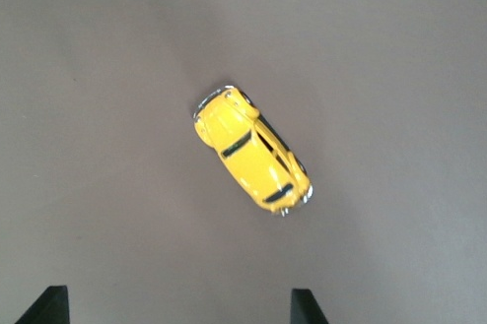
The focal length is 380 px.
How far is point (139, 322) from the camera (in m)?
0.388
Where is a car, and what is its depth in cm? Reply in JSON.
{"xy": [231, 126], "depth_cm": 28.3}
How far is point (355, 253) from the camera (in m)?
0.321
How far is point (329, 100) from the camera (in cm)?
29.0
